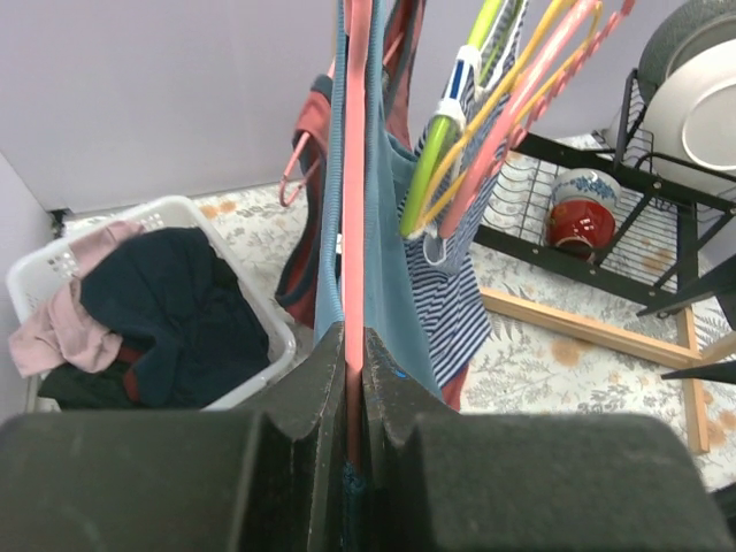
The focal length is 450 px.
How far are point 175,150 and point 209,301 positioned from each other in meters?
0.319

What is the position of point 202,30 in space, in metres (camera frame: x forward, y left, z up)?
(0.642, 0.224, 0.359)

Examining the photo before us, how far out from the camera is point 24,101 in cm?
64.2

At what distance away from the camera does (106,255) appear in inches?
24.23

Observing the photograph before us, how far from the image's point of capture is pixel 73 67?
626 mm

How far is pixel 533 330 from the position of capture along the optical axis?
28.20 inches

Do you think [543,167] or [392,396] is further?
[543,167]

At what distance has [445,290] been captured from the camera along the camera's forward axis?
2.207 ft

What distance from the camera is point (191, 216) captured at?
68.2 cm

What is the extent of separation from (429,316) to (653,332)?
38.8 centimetres

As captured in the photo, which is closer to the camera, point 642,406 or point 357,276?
point 357,276

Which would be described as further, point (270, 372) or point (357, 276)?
point (270, 372)

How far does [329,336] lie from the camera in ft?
0.415

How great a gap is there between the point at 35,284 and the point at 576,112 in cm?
105.6

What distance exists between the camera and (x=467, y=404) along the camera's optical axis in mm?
640

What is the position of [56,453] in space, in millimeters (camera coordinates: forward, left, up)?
(32, 22, -12)

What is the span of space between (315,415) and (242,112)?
775 millimetres

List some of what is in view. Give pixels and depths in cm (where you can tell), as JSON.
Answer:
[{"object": "red patterned cup", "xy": [581, 220], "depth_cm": 72.2}, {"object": "white laundry basket", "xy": [151, 209], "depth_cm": 67.9}, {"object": "hanger", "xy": [358, 173]}]
